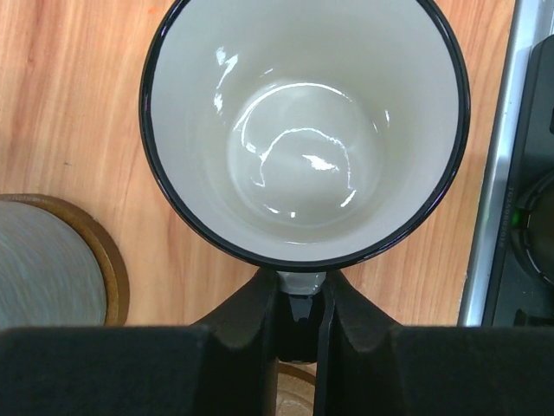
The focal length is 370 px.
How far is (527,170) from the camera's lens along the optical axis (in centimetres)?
18.7

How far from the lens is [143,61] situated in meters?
0.21

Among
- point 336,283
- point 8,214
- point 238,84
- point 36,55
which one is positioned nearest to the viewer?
point 336,283

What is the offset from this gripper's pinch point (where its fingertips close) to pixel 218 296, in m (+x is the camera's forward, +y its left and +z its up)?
(0.061, 0.043, -0.029)

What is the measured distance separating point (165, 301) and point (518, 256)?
19.2 centimetres

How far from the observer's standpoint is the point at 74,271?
0.18m

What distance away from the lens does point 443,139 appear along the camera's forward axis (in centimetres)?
10.0

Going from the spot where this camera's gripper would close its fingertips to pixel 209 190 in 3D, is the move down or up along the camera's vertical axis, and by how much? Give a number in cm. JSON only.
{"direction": "up", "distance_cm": 2.5}

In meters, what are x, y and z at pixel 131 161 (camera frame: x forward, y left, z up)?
(0.210, 0.079, 0.025)

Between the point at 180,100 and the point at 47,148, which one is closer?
the point at 180,100

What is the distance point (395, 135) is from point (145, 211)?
0.15 metres

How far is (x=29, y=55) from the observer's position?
0.21m

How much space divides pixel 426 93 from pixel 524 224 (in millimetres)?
122

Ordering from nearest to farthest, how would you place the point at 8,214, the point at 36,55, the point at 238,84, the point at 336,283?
1. the point at 336,283
2. the point at 238,84
3. the point at 8,214
4. the point at 36,55

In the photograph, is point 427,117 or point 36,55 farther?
point 36,55

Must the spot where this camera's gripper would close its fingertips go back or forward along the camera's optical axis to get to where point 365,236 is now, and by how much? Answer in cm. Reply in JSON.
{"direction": "back", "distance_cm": 4.6}

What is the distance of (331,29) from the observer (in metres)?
0.11

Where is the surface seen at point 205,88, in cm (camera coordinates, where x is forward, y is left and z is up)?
(11.7, 2.2, 3.7)

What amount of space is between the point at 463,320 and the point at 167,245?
0.17m

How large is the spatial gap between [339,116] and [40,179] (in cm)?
17.5

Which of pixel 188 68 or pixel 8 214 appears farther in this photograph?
pixel 8 214

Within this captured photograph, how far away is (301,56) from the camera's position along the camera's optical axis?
0.12 meters

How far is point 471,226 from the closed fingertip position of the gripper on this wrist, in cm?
10.9

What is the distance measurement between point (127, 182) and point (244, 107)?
111mm

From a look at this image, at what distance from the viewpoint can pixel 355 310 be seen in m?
0.08

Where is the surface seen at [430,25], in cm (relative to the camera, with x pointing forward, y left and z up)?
(9.9, -4.2, 5.0)

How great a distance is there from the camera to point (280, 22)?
112 millimetres
